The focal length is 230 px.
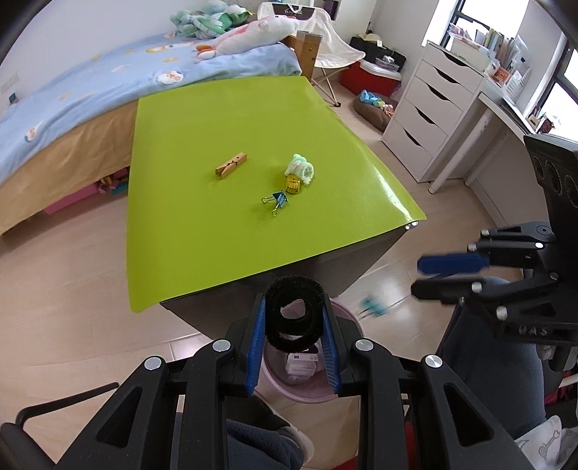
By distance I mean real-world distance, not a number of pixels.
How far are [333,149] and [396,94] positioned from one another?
1690 mm

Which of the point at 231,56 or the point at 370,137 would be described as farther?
the point at 370,137

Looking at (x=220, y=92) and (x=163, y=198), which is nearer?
(x=163, y=198)

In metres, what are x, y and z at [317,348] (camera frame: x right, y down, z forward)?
(0.071, 0.288, 0.531)

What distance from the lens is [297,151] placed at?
0.387 metres

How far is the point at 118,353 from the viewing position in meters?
0.459

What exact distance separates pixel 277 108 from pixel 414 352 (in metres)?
0.805

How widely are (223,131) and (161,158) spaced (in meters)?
0.128

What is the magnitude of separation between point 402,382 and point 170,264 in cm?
25.9

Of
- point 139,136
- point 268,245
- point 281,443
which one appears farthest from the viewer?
point 139,136

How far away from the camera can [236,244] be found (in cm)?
27.3

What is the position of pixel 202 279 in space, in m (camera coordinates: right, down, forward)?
(-0.098, 0.049, 0.243)

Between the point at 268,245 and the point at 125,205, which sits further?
the point at 125,205

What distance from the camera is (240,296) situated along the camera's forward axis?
0.305 meters

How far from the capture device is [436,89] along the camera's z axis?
72.7 centimetres

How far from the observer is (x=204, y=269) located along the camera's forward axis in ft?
0.818

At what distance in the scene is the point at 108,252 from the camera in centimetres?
61.4

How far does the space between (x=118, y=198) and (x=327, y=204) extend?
0.849m

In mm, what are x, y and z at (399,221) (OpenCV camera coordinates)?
(175, -23, 335)

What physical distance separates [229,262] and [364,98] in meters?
1.514

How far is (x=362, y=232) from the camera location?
312 millimetres

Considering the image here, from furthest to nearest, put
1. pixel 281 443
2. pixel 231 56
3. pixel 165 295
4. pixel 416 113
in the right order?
pixel 416 113, pixel 231 56, pixel 165 295, pixel 281 443

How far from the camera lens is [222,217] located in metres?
0.290
